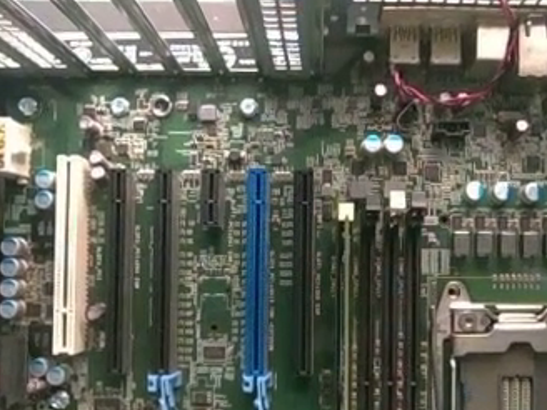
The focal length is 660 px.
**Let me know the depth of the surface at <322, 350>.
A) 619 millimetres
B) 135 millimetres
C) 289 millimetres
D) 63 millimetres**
C

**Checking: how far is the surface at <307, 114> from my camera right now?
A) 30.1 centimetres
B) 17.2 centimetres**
A

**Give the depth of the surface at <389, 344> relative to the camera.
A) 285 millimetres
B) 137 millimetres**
A

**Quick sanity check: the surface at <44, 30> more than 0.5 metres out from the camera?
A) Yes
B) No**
B

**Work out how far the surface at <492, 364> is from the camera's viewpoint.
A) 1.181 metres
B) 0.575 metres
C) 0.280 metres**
C

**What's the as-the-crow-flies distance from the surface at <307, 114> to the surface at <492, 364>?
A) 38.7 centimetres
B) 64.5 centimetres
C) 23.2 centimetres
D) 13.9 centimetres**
D

